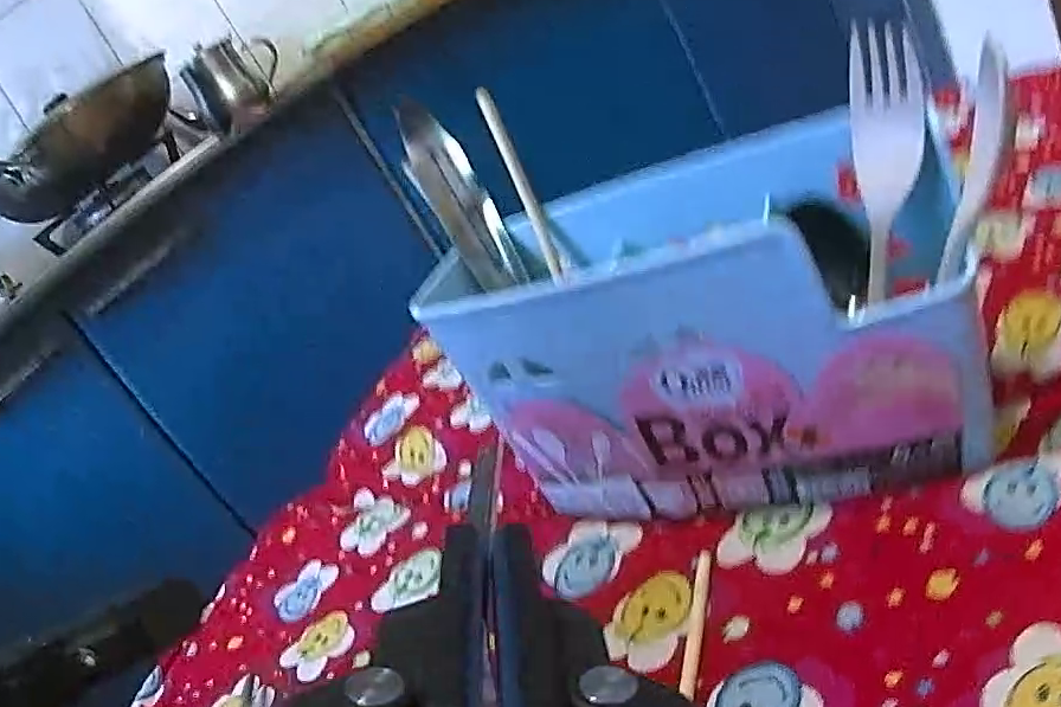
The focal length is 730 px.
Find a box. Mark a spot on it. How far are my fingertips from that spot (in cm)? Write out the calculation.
Where the fingertips would meet: pixel (485, 560), depth: about 12.9 cm
Box: pixel (690, 373), depth: about 22.0 cm
Ahead = object depth - fingertip depth = 22.0 - 12.9 = 9.1 cm
Right of the fingertips: about 6.4 cm
Down from the fingertips: about -3.2 cm
Straight-line distance = sqrt(ahead^2 + right^2 + down^2) = sqrt(9.1^2 + 6.4^2 + (-3.2)^2) = 11.6 cm
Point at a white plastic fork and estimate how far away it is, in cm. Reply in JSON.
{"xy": [888, 84], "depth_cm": 18.9}
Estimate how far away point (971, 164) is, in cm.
17.6
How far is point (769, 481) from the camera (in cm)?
23.6
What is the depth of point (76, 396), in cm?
69.8
